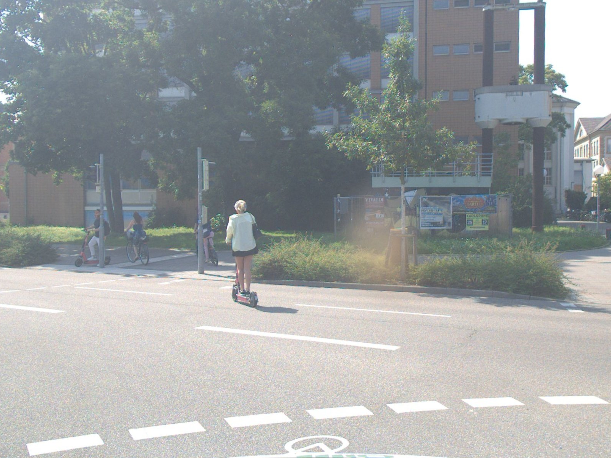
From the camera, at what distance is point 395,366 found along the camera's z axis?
6.65 meters

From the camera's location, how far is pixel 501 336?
8.62m

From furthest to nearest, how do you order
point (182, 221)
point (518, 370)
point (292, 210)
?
point (182, 221) → point (292, 210) → point (518, 370)

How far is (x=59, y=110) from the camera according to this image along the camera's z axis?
24.6 meters

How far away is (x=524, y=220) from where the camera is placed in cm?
3362

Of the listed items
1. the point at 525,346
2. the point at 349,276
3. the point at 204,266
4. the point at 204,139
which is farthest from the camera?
the point at 204,139

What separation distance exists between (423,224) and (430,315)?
45.2ft

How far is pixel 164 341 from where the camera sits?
26.4 feet

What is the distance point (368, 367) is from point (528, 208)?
30310 millimetres

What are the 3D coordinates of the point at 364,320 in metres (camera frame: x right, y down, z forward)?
(0.96, 1.40, 9.93)

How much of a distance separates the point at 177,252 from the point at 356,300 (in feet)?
45.0

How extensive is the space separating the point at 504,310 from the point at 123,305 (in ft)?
23.0

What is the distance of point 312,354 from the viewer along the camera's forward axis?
23.8ft

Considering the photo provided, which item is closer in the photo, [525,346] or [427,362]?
[427,362]

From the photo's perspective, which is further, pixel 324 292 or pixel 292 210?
pixel 292 210

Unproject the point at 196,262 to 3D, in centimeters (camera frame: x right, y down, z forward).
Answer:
(-371, 108, 2099)

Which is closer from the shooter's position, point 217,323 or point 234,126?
point 217,323

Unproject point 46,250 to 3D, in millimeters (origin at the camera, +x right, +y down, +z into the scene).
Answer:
(-9271, 744, 22153)

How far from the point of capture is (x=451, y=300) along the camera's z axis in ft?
40.8

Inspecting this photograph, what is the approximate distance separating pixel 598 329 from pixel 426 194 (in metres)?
16.0

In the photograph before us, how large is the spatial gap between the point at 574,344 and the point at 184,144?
67.6ft

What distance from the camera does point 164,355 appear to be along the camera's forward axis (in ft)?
23.8

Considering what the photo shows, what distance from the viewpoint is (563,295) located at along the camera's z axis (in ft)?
42.7
